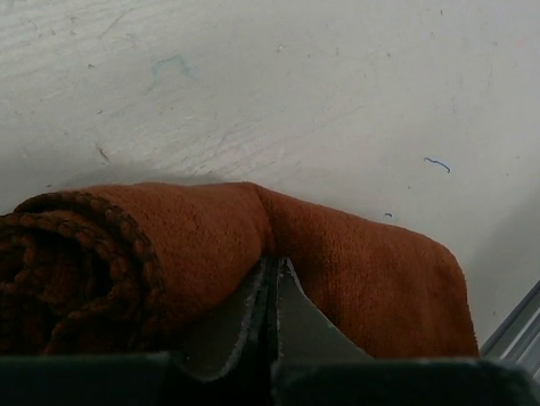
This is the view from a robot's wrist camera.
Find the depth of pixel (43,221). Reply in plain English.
Approximately 10.0 cm.
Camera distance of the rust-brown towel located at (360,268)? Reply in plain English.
That's 14.6 cm.
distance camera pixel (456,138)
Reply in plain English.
It's roughly 24.0 cm from the lens.
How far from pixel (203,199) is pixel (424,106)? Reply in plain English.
roughly 14.4 cm
